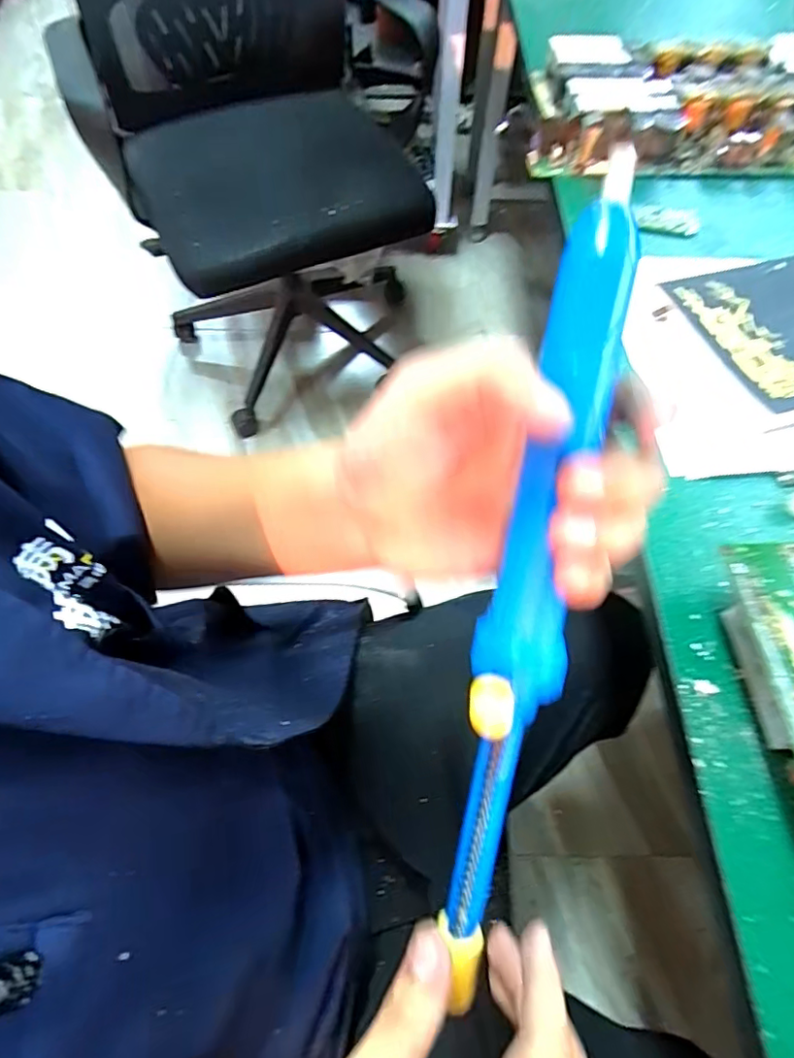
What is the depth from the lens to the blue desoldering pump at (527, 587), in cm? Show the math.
Edge pixels: (609, 158), (455, 1015)
Real span across the line of sight ≈ 31.6 cm
Span in pixels = √((609 - 455)² + (1015 - 158)²) = 871 px
Focal length ≈ 560 px
Depth = focal length × real span / span in pixels = 560 × 31.6 / 871 = 20.3 cm
